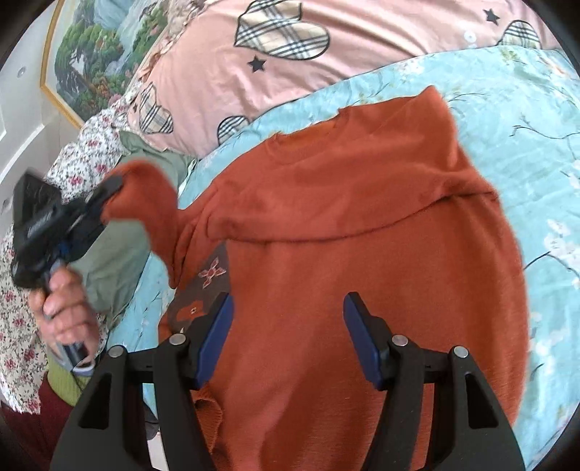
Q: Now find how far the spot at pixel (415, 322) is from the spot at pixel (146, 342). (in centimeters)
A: 45.5 cm
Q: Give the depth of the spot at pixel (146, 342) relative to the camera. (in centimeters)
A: 34.6 cm
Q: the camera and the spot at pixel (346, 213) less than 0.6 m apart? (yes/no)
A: yes
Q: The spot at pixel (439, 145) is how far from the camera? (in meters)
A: 0.197 m
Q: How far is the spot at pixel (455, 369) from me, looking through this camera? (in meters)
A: 0.053 m
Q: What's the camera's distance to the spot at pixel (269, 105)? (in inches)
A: 19.0 in
